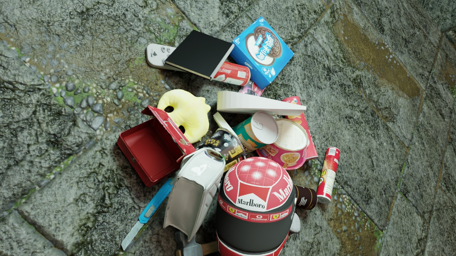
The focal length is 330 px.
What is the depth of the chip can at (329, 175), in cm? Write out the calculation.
Edges: (333, 147), (322, 203)
Physical span parallel to the image plane ≈ 21.0 cm
Span in the image = sqrt((333 - 322)^2 + (203 - 147)^2) = 57 px
Distance = focal length * physical span / span in the image = 330 * 21.0 / 57 = 121.6 cm
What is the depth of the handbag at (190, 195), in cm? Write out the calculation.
Edges: (211, 148), (178, 230)
Physical span parallel to the image plane ≈ 21.4 cm
Span in the image = sqrt((211 - 178)^2 + (230 - 148)^2) = 88 px
Distance = focal length * physical span / span in the image = 330 * 21.4 / 88 = 80.2 cm
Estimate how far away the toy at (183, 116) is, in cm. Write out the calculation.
Edges: (166, 91), (206, 134)
Physical span parallel to the image plane ≈ 16.7 cm
Span in the image = sqrt((206 - 166)^2 + (134 - 91)^2) = 59 px
Distance = focal length * physical span / span in the image = 330 * 16.7 / 59 = 93.4 cm
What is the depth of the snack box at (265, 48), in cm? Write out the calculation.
Edges: (240, 33), (277, 75)
Physical span parallel to the image plane ≈ 20.4 cm
Span in the image = sqrt((277 - 240)^2 + (75 - 33)^2) = 56 px
Distance = focal length * physical span / span in the image = 330 * 20.4 / 56 = 120.2 cm
